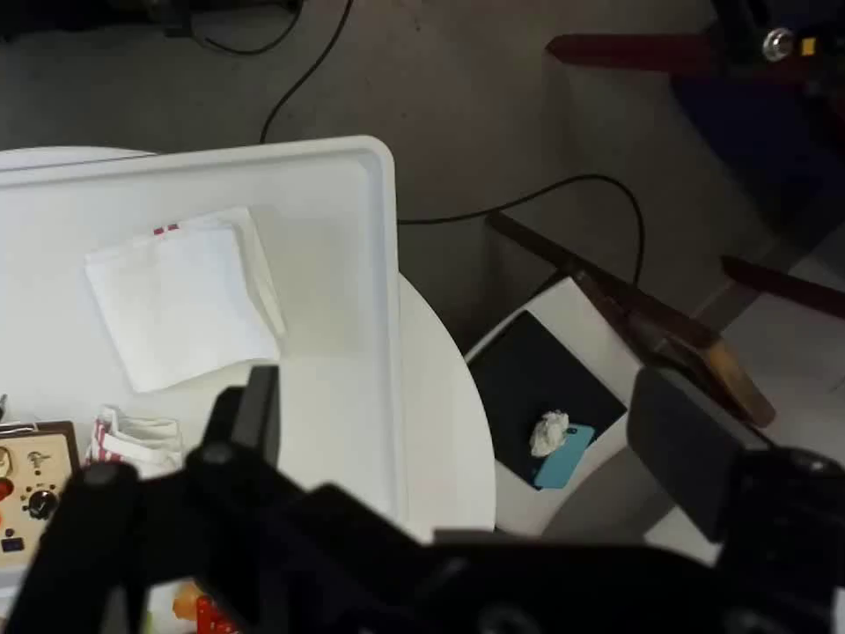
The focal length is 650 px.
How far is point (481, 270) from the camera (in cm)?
153.4
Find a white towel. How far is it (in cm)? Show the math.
Location: (179, 300)
Edge pixels: (107, 323), (271, 279)
Span in the image = sqrt((271 - 107)^2 + (323 - 279)^2) = 170 px
Actual span: about 16.4 cm
Distance = focal length * actual span / span in the image = 650 * 16.4 / 170 = 62.7 cm
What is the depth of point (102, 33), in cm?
127.2
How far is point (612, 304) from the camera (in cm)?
108.0
